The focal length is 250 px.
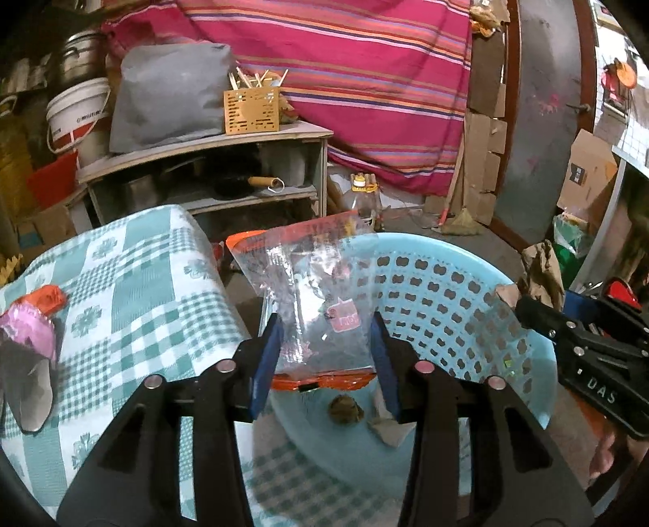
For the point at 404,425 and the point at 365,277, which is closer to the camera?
the point at 365,277

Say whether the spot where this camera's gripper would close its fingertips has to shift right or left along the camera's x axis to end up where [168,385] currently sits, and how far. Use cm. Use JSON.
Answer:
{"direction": "left", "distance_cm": 5.2}

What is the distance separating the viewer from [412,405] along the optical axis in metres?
0.061

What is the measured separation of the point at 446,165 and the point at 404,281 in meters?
1.336

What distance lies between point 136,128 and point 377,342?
930 mm

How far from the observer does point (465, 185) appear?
1.327 meters

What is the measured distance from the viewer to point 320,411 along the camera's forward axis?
1.004ft

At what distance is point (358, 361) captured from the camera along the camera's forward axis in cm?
11.9

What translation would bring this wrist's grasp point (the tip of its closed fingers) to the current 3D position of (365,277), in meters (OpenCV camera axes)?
(0.023, -0.024, 0.007)

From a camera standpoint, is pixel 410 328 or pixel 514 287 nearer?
pixel 514 287

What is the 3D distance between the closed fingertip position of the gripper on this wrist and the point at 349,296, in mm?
20

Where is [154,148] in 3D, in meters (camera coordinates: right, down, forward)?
(-0.522, -0.336, 0.585)

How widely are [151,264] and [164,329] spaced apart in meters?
0.107

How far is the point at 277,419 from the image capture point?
12.3 centimetres

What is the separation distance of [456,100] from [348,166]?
0.775 meters

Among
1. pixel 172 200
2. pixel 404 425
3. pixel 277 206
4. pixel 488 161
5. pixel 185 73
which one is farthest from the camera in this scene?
pixel 488 161

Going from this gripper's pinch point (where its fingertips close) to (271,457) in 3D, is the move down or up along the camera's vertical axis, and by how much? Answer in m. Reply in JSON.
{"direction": "down", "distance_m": 0.076}

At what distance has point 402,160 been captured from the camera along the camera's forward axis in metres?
1.188

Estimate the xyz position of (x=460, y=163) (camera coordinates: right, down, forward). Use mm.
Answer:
(810, -559, 1257)

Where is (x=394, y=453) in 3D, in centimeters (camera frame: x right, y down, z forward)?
(9.5, 26.7, 25.6)

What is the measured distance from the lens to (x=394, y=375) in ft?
0.242

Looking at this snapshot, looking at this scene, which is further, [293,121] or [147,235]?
[293,121]

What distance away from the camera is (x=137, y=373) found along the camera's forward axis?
0.138 metres

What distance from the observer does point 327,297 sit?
0.131 m

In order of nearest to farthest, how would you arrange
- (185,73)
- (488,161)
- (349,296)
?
(349,296), (185,73), (488,161)

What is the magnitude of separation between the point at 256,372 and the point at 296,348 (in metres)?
0.048

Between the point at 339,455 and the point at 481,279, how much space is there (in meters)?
0.284
